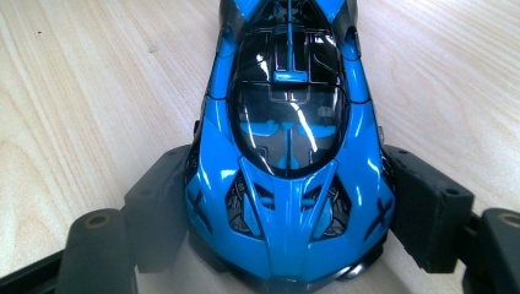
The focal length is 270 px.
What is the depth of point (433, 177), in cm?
6.9
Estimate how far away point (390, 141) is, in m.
0.118
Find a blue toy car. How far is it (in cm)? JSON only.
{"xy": [290, 199], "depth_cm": 8.2}
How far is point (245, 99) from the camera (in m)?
0.095
